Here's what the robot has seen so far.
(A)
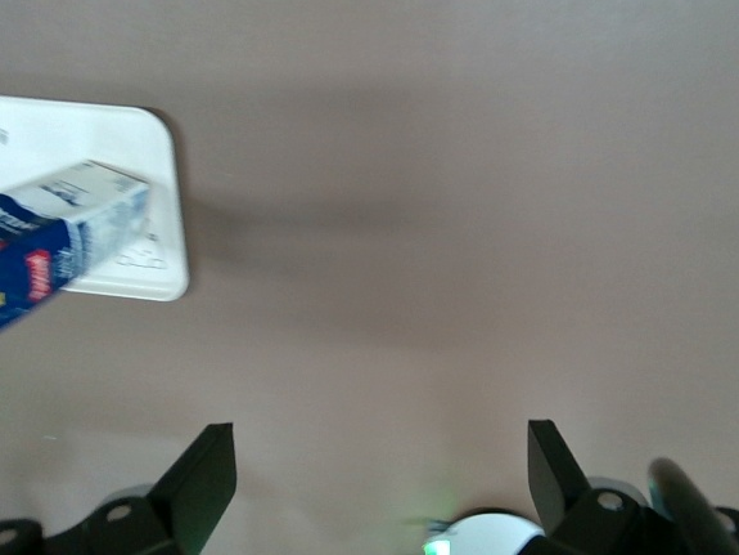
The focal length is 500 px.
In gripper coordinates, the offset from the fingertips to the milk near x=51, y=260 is 29.4 cm left, 1.9 cm up and 26.1 cm forward.
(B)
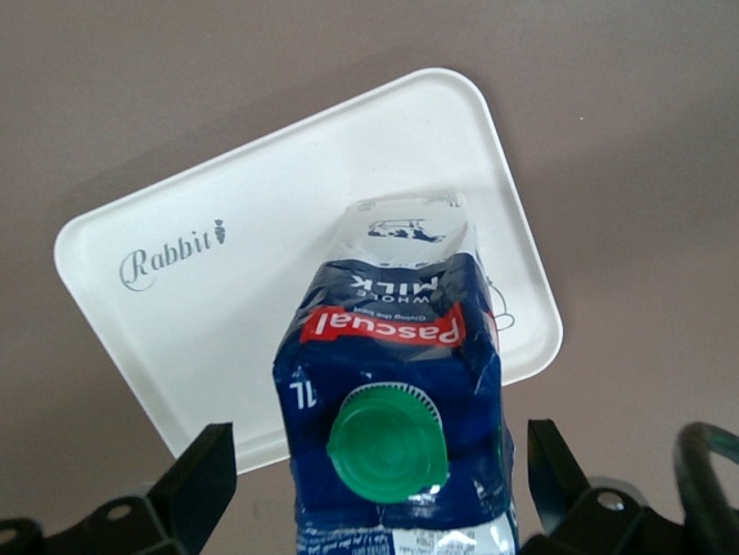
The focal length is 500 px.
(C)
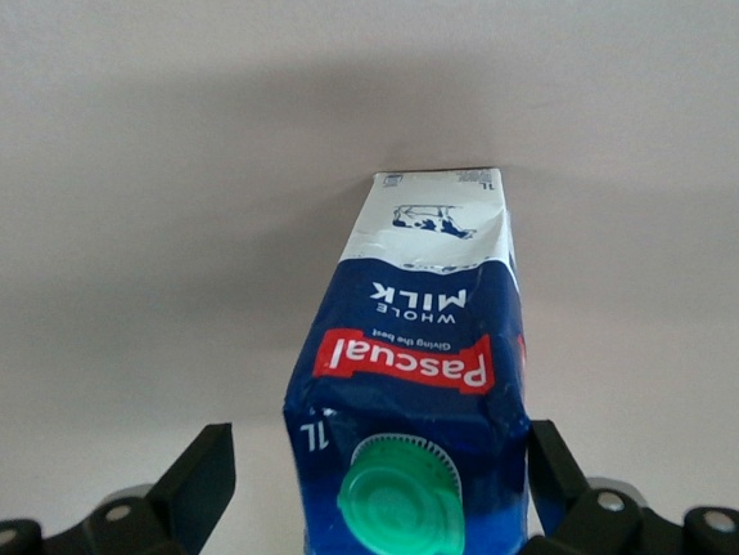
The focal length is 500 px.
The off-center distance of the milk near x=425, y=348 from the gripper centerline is 1.4 cm right.
